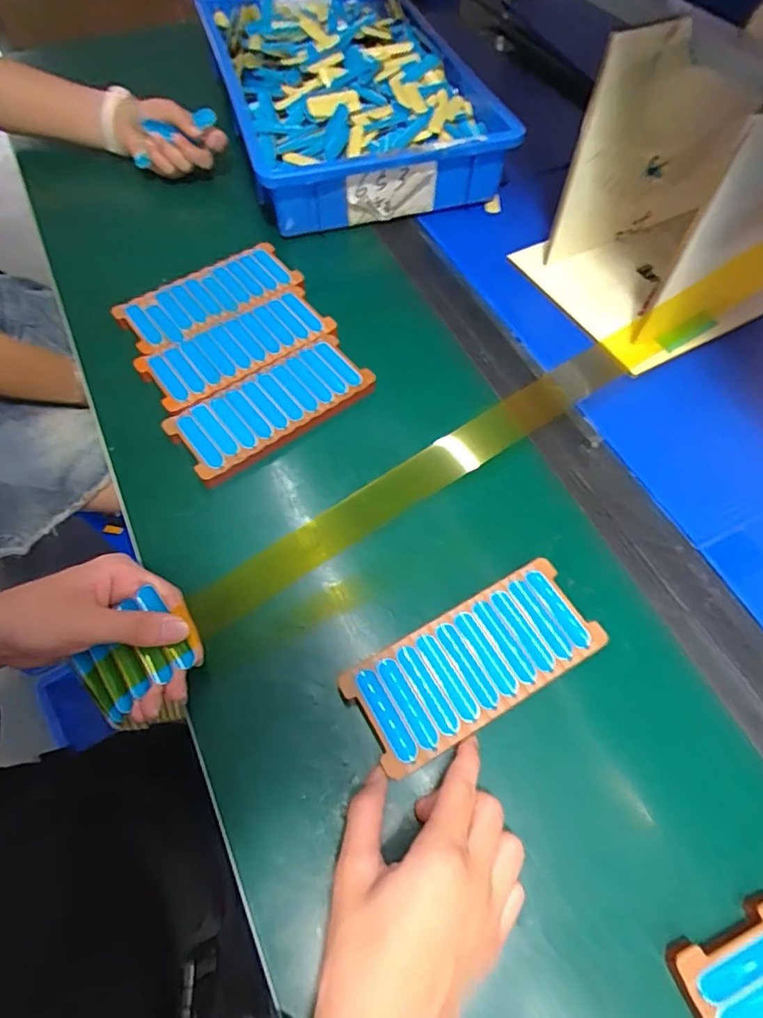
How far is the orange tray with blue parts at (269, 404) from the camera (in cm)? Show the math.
Edges: (194, 468), (374, 375)
Actual span ≈ 17.8 cm
Apparent span = √((374 − 194)² + (468 − 375)²) = 203 px
Focal length ≈ 550 px
Depth = focal length × actual span / apparent span = 550 × 17.8 / 203 = 48.2 cm
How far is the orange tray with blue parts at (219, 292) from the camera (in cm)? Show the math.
Edges: (130, 330), (284, 264)
Actual span ≈ 16.7 cm
Apparent span = √((284 − 130)² + (330 − 264)²) = 168 px
Depth = focal length × actual span / apparent span = 550 × 16.7 / 168 = 54.7 cm
